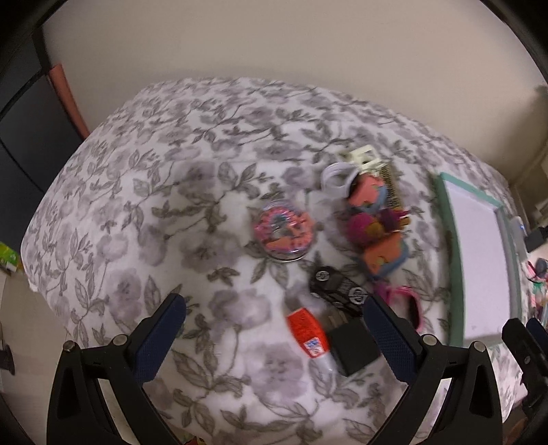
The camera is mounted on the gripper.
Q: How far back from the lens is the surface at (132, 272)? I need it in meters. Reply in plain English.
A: The distance between the lens and the surface at (132, 272) is 0.227 m.
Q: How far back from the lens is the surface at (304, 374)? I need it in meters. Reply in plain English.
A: The distance between the lens and the surface at (304, 374) is 0.182 m.
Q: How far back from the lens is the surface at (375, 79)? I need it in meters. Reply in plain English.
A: The distance between the lens and the surface at (375, 79) is 0.363 m.
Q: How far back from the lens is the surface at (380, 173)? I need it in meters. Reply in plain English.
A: The distance between the lens and the surface at (380, 173) is 0.291 m.
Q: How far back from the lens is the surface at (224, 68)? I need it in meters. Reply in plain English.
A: The distance between the lens and the surface at (224, 68) is 0.456 m.
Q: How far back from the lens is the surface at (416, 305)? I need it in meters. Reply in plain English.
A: The distance between the lens and the surface at (416, 305) is 0.198 m.
